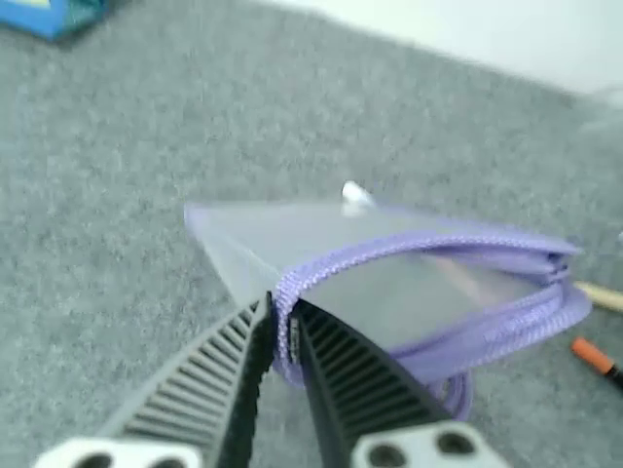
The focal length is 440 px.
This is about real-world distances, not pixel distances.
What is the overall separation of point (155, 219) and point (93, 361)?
0.328 feet

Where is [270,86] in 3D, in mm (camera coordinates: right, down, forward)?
(-35, -132, 394)

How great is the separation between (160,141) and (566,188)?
0.346 metres

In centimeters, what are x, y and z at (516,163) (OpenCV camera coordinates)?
(18.5, -6.3, 39.4)

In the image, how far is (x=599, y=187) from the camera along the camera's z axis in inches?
15.51

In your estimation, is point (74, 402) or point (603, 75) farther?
point (603, 75)

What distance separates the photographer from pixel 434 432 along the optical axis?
74mm

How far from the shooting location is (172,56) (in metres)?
0.394

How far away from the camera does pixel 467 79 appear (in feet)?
1.458

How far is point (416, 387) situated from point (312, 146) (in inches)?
11.69

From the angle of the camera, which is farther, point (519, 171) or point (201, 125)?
point (519, 171)

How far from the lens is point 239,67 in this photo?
0.400 metres

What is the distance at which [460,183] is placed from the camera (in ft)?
1.214

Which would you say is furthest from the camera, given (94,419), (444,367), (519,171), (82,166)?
(519,171)

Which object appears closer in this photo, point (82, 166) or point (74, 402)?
point (74, 402)

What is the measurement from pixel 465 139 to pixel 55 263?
34.1 centimetres

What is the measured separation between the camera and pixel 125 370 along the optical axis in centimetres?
25.3

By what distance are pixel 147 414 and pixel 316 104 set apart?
0.345 metres

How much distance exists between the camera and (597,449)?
274 millimetres

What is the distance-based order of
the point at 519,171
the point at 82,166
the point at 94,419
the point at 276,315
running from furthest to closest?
the point at 519,171 > the point at 82,166 > the point at 94,419 > the point at 276,315

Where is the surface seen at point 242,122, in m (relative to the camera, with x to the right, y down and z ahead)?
(-0.055, -0.093, 0.367)

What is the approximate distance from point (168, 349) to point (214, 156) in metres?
0.153

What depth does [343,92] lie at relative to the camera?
1.331 feet
